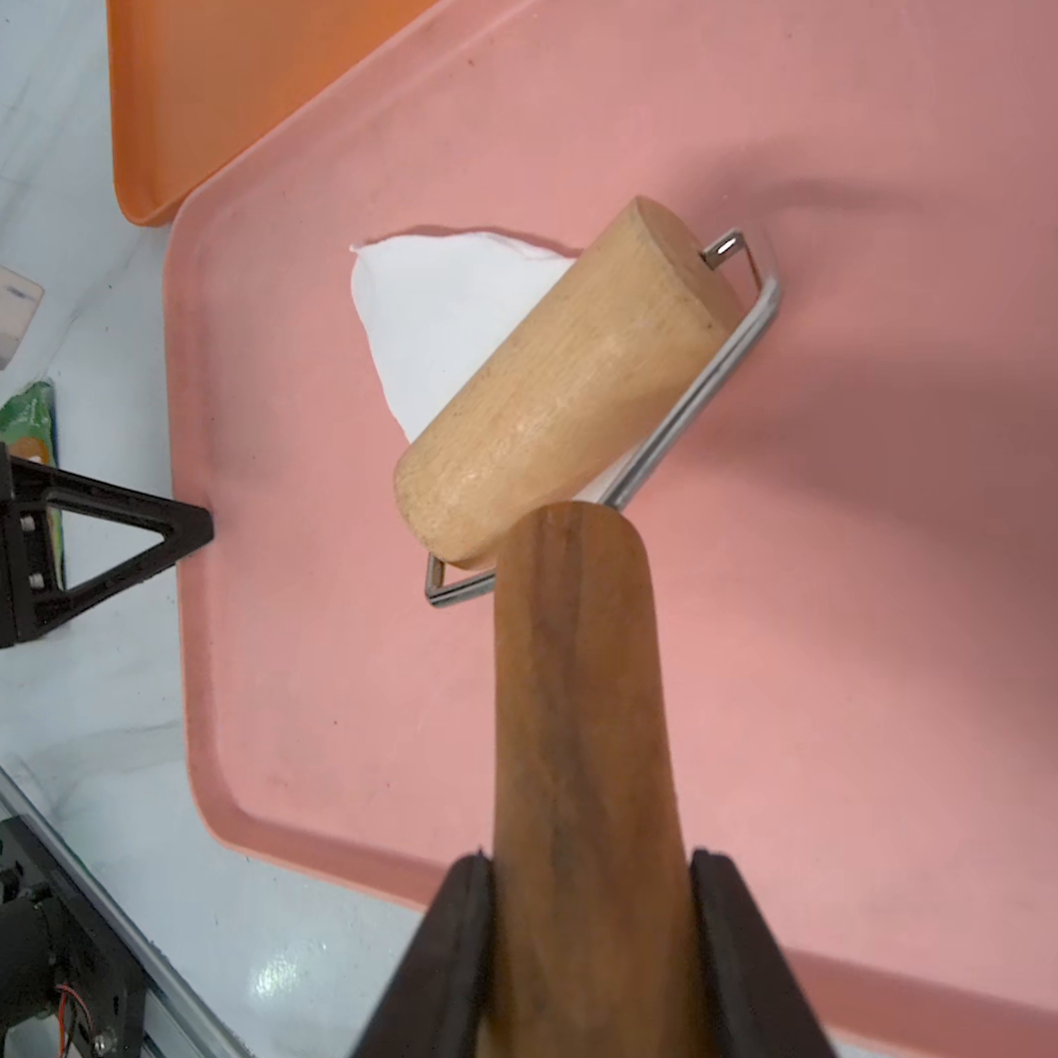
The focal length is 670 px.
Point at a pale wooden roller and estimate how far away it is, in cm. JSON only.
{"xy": [630, 325], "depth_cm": 13.8}
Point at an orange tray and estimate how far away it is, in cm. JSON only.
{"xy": [244, 14], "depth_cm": 28.0}
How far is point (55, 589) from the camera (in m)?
0.255
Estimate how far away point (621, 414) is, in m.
0.147
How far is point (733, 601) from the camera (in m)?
0.166
